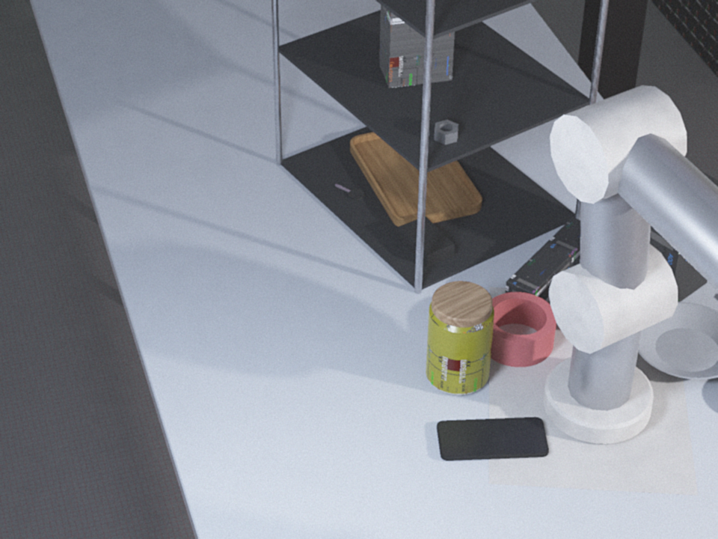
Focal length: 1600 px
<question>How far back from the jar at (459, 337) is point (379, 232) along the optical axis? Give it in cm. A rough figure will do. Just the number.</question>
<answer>33</answer>
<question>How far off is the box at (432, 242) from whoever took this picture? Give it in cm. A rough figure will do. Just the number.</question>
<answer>238</answer>
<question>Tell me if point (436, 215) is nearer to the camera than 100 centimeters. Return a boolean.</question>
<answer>false</answer>
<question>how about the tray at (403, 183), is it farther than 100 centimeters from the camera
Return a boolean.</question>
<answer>true</answer>
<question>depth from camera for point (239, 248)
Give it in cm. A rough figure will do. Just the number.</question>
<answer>241</answer>
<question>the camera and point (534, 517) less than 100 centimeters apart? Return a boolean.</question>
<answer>false</answer>
